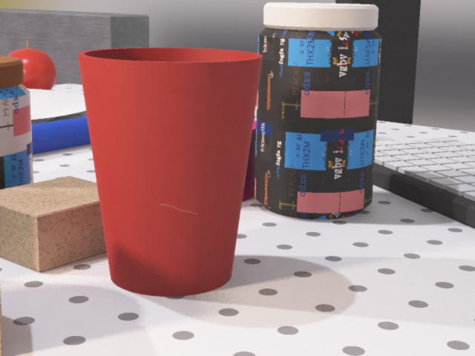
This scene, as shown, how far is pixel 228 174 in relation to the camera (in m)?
0.36

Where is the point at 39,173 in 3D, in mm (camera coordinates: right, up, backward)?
(-152, 4, -614)

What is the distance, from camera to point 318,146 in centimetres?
48.6

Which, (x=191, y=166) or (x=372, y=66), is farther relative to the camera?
(x=372, y=66)

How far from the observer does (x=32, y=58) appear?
98.7 cm

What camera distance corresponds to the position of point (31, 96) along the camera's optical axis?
942mm

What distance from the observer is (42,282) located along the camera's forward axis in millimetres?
387

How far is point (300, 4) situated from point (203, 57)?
9.2cm

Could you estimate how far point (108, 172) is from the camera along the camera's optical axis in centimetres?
36.3

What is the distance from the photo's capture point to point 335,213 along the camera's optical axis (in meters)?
0.50

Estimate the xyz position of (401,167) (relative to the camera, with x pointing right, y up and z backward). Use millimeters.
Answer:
(119, 7, -576)

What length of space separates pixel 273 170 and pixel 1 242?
0.17 m

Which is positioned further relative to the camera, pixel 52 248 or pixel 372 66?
pixel 372 66

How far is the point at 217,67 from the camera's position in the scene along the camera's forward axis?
34.2 centimetres

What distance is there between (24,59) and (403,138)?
1.574 feet

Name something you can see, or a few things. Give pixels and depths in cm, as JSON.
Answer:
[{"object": "jar", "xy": [317, 109], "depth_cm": 48.1}]

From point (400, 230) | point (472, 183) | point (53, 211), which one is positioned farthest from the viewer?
point (472, 183)

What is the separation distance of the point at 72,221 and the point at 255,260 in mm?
98
